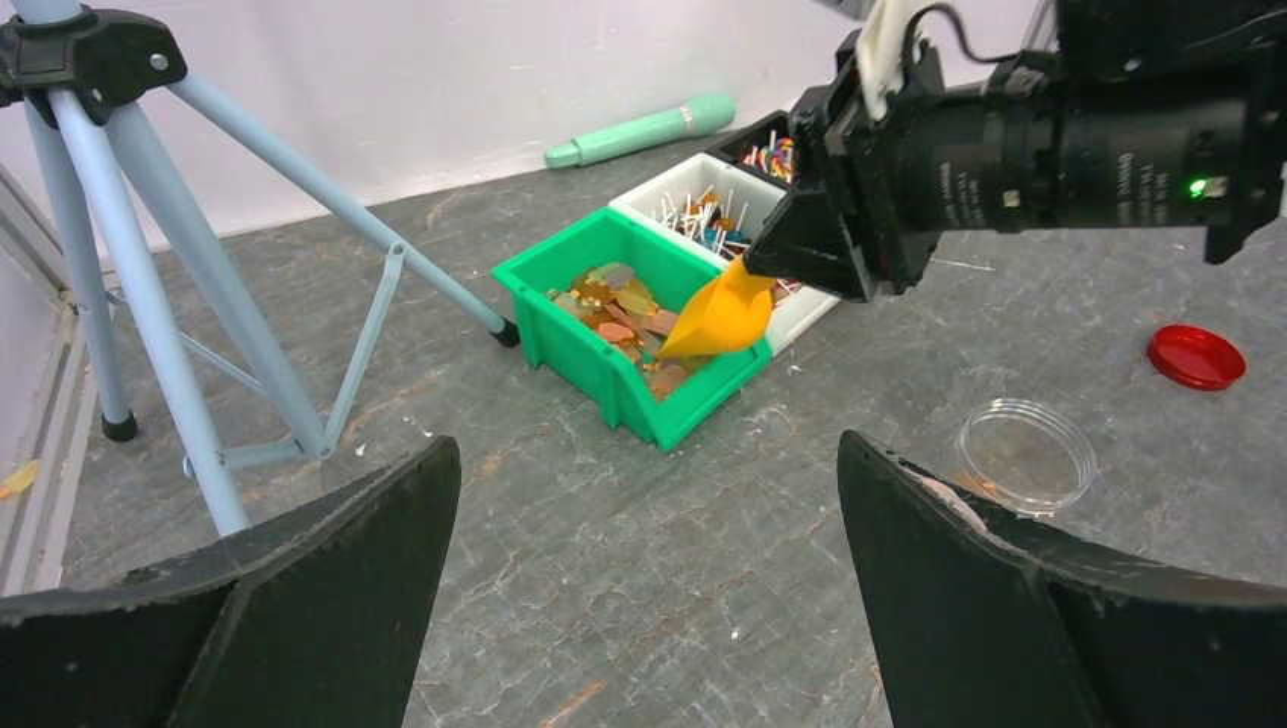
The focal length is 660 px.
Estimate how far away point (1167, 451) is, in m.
0.469
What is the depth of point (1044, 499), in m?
0.441
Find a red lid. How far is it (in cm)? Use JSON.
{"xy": [1195, 357], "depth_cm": 52.5}
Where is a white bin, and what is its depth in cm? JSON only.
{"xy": [698, 173], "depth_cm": 59.5}
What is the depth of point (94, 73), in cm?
24.3
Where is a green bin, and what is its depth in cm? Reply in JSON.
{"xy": [604, 238], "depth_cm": 54.1}
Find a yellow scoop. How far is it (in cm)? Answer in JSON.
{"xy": [721, 325], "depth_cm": 40.4}
